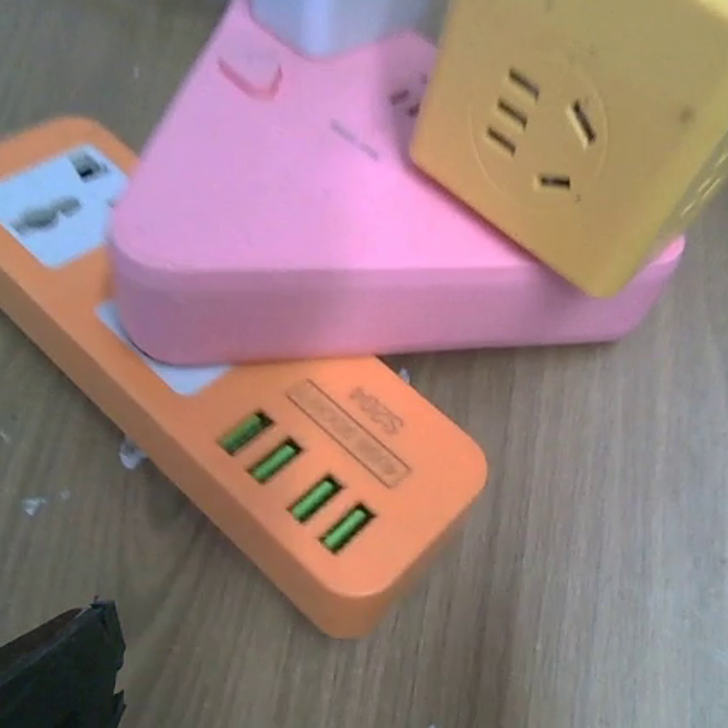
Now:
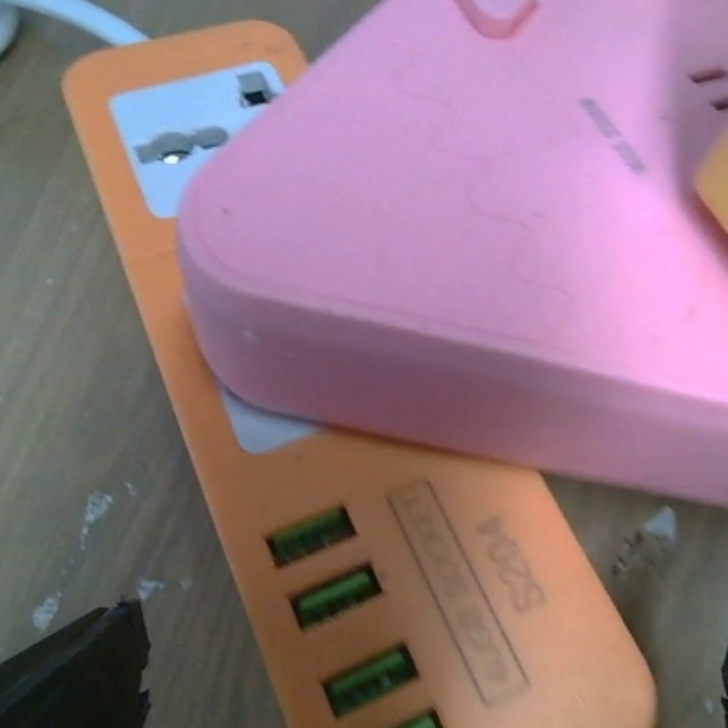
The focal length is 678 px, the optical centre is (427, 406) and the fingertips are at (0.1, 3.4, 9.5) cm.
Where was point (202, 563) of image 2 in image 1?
[76, 476]
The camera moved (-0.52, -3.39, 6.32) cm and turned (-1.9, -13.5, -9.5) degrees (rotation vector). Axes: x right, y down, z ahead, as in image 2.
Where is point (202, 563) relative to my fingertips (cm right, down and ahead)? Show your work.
Match in image 1: (76, 476)
Lens distortion: small
With the camera's turn undone = (76, 476) rotated by (1.9, 13.5, 9.5) degrees = (255, 407)
Parallax in y = 407 − 563 = -156 px
Pixels from centre = 407 − 406 = 1 px
Depth = (focal length × move down − pixels from centre × move ahead) ÷ parallax = (678 × (-3.39) − 1 × 6.32) ÷ (-156) = (-2298.42 − 6.32) ÷ (-156) = -2304.74 ÷ (-156) = 14.8 cm
Right of the camera = (x − centre x) × depth ÷ focal length = (202 − 427) × 14.8 ÷ 678 = -4.9 cm
Down from the camera = (y − centre y) × depth ÷ focal length = (563 − 406) × 14.8 ÷ 678 = 3.4 cm
Offset = (right, down, depth) − fingertips = (-4.9, 3.4, 14.8) − (0.1, 3.4, 9.5) = (-5.0, 0.0, 5.3) cm
Between the fingers? no
